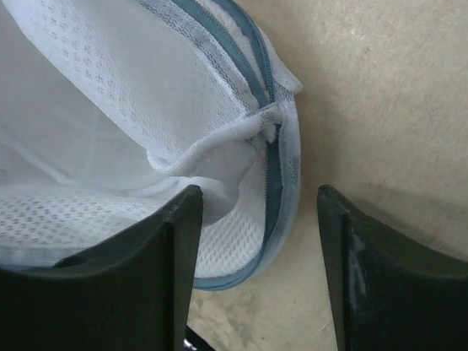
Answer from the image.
Query: sideways move needed to align with the laundry bag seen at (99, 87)?
Options: 5.6 centimetres left | 5.6 centimetres right
Result: 5.6 centimetres left
Query: How far ahead of the fingertips is the laundry bag, measured along the gripper's pointing direction?
Result: 1.6 centimetres
